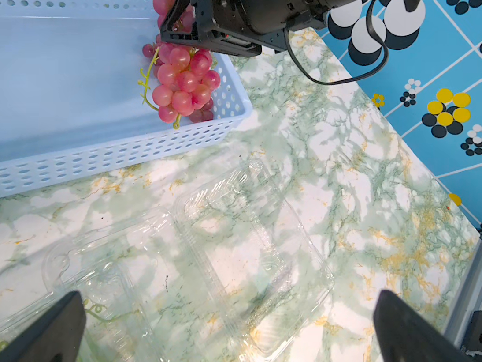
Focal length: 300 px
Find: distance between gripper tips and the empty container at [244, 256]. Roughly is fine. 0.29 m
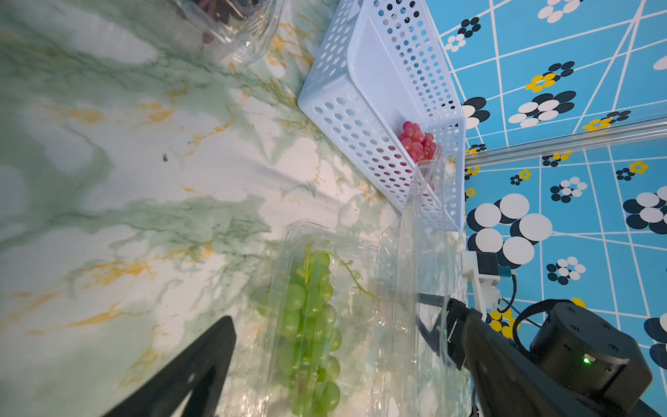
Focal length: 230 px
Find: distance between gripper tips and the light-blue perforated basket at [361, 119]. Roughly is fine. 0.18 m
